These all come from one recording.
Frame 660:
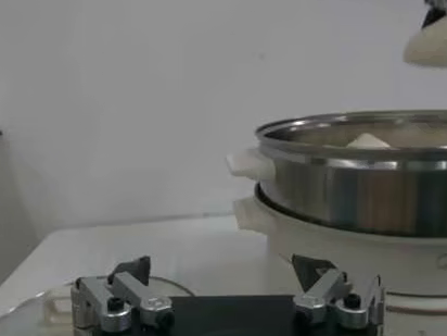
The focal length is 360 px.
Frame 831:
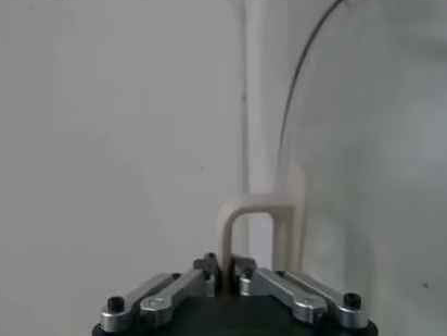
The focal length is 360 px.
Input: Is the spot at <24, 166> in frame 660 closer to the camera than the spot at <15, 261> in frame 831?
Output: No
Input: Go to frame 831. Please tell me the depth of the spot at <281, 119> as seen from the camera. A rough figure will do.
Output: 38 centimeters
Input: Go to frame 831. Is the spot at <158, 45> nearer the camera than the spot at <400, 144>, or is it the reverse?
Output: The spot at <400, 144>
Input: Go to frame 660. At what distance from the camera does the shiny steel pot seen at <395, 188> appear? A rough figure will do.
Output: 28 centimeters
